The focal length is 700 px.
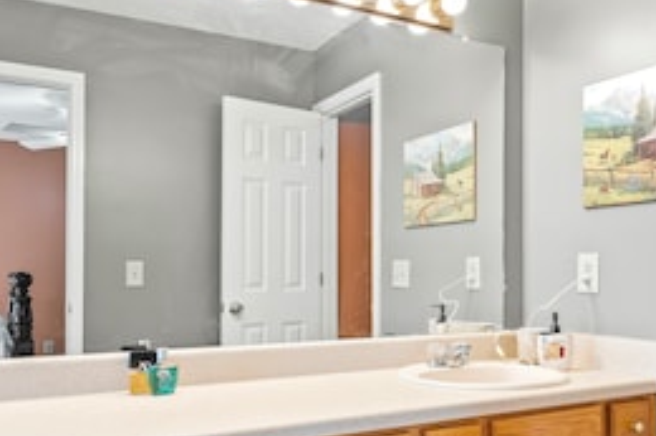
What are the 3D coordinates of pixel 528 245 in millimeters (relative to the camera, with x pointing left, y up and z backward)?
(-703, -102, -2411)

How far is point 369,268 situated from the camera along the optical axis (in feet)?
7.08

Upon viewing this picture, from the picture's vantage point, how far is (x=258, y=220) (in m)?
1.96

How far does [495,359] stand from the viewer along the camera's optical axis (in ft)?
7.47

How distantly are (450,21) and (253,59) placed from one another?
73cm

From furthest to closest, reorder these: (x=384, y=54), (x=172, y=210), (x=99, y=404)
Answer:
(x=384, y=54) → (x=172, y=210) → (x=99, y=404)

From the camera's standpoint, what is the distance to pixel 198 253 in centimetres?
188

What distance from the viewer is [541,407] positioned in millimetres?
1691

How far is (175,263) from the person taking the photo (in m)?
1.84

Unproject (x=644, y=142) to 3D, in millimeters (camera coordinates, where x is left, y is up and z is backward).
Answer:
(-923, 215, -2016)

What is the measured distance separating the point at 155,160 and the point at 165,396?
604 millimetres

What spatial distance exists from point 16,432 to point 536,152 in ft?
5.93

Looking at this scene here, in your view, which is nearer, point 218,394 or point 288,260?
point 218,394

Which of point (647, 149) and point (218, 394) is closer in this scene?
point (218, 394)

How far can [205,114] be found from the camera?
6.31 feet

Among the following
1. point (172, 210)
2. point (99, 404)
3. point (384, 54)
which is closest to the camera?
point (99, 404)

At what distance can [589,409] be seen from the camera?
1.78 metres

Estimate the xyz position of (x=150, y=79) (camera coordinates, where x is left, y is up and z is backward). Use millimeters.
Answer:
(454, 351, -1862)

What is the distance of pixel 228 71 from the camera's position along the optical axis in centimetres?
197

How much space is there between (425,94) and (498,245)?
22.3 inches

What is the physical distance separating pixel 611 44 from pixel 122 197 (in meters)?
1.51

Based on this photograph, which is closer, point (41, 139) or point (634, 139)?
point (41, 139)

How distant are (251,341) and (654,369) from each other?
115 centimetres
